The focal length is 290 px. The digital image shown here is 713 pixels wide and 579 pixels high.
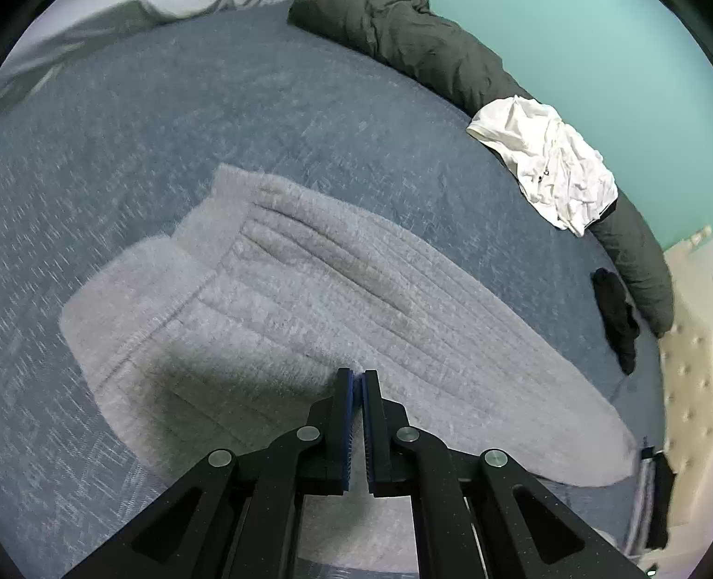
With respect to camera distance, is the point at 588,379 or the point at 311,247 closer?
the point at 311,247

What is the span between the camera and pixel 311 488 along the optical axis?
2.35 inches

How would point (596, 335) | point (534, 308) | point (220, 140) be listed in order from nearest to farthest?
point (220, 140), point (534, 308), point (596, 335)

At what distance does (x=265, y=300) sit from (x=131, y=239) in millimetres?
122

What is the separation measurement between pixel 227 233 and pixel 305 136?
182 millimetres

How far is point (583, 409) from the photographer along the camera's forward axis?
31.5 centimetres

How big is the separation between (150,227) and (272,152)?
14.9 centimetres

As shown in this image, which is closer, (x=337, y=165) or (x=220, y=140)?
(x=220, y=140)

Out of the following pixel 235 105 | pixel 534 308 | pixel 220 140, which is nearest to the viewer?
pixel 220 140

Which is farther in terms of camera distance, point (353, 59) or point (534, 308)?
point (353, 59)

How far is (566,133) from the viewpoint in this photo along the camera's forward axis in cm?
52.4

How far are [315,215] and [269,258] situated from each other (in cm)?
4.7

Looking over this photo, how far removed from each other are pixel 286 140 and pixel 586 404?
1.892 feet

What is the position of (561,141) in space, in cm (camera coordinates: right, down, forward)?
(52.7, -38.9, 52.1)

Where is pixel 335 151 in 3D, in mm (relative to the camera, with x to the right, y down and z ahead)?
(-24, -162, 306)

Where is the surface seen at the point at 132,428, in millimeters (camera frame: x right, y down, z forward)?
(-116, 70, 100)

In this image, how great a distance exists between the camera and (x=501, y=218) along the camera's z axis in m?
0.41

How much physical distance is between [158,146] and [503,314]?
0.41 meters

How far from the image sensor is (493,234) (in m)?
0.38

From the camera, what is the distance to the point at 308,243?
21.0 centimetres

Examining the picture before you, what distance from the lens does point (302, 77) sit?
0.36 m

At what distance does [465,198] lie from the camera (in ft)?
1.26

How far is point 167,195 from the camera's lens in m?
0.19
